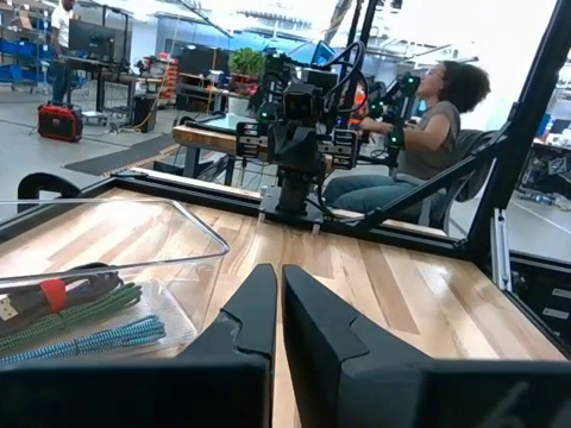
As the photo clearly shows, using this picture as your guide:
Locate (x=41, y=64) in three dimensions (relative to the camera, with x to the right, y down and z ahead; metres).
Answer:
(-3.277, -2.005, 4.862)

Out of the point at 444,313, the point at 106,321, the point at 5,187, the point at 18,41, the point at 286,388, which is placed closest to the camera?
the point at 106,321

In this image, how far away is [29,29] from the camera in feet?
15.063

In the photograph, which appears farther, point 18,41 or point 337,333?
point 18,41

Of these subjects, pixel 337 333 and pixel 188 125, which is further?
pixel 188 125

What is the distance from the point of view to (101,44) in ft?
15.713

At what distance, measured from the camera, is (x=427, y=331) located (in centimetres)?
50.3

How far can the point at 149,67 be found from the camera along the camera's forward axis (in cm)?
506.7

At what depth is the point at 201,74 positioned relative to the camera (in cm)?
494.5

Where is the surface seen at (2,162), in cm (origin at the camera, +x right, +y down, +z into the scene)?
(-268.4, -49.3, 340.9)

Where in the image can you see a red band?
[48,295]

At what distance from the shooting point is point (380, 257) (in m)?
0.710

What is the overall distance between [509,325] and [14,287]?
23.73 inches

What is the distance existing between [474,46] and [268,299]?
5394 millimetres

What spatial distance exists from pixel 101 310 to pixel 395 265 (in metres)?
0.507

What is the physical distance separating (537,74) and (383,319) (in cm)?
50.8

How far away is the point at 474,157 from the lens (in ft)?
2.393

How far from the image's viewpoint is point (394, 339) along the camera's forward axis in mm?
66
